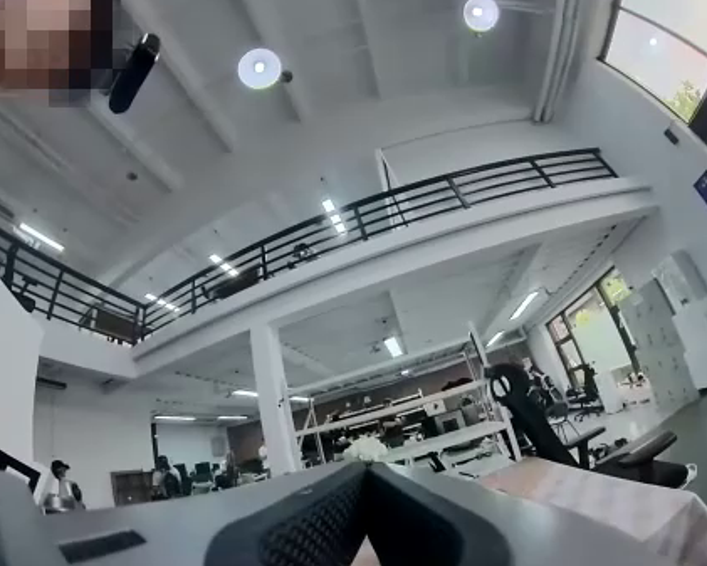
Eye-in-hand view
**Quick one: depth of the point at column 328, row 405?**
20.3 ft

**Please compute the straight-line distance between the point at column 210, row 345 and the point at column 328, row 405.**
14.4 ft

**What is the distance between the camera and the point at column 195, row 308?**
11.1 ft

**distance from camera to the point at column 207, row 341?**
9.1 ft

**Which is the more faraway one, the point at column 210, row 345 or the point at column 296, row 163?**
The point at column 296, row 163

**Tell me how far into the scene the point at column 193, row 187 sits, measured from the camera.**
15.4 ft

**depth from camera for the point at column 602, row 330**
11.6 ft

